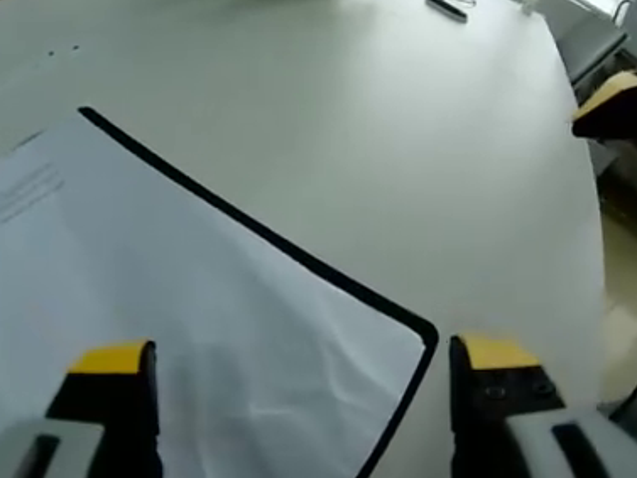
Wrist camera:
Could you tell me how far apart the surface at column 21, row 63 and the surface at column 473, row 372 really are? ~502 millimetres
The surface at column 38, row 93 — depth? ~246 millimetres
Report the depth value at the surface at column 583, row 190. ~297 millimetres
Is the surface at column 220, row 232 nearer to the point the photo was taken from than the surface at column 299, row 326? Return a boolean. false
